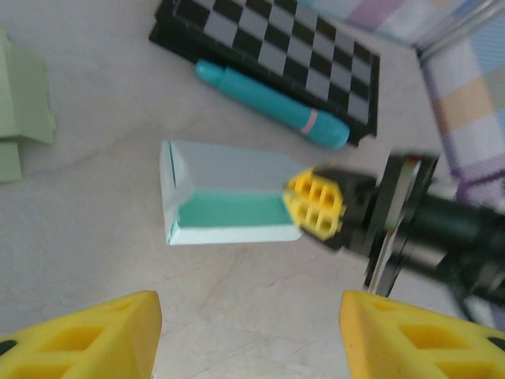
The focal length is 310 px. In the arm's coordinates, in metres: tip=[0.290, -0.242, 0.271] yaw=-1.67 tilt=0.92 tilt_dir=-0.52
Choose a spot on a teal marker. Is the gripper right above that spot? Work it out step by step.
Teal marker: pixel (316, 124)
Going straight down, the gripper lands at: (127, 308)
Gap right in the picture ≈ 0.216 m
Gap up in the picture ≈ 0.243 m
Picture right, in the arm's axes = (cos(yaw), sin(yaw)) = (cos(-1.67), sin(-1.67)) = (-0.099, -0.995)
Picture up, in the arm's axes = (-sin(yaw), cos(yaw)) = (0.995, -0.099)
Move = gap right * picture right + gap up * picture up = 0.216 * (-0.099, -0.995) + 0.243 * (0.995, -0.099) = (0.220, -0.239) m
Goal = tip + move = (0.290, -0.242) + (0.220, -0.239) = (0.510, -0.481) m
Distance to move = sqrt(0.220^2 + (-0.239)^2) = 0.325 m
Lined up (within 0.02 m)? 0.325 >= 0.02, so no
